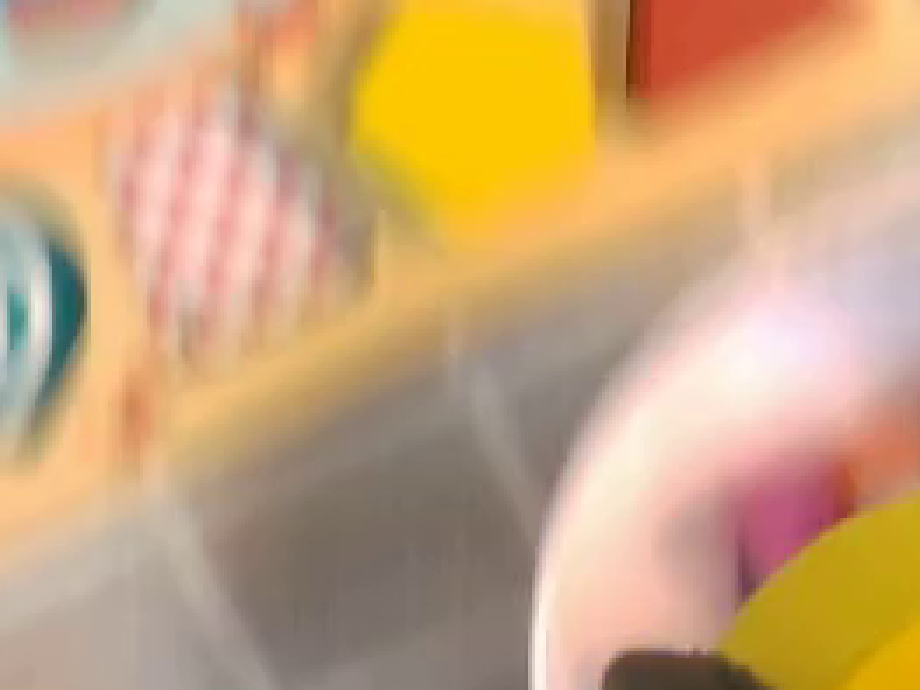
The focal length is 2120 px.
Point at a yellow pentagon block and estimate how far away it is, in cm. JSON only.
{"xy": [470, 89], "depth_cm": 29.5}
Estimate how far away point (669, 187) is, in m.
0.300
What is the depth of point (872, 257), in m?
0.273
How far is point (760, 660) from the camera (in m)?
0.120
